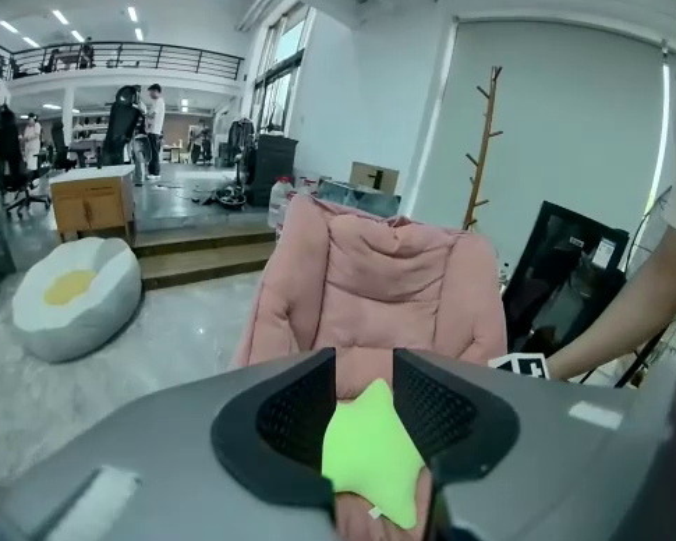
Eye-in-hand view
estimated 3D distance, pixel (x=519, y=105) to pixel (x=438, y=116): 67 cm
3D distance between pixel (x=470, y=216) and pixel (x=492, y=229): 55 cm
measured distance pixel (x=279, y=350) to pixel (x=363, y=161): 194 cm
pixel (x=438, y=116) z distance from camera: 138 cm
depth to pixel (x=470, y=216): 96 cm
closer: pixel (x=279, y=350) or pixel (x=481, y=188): Pixel (x=279, y=350)
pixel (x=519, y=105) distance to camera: 89 cm
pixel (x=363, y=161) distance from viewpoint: 187 cm
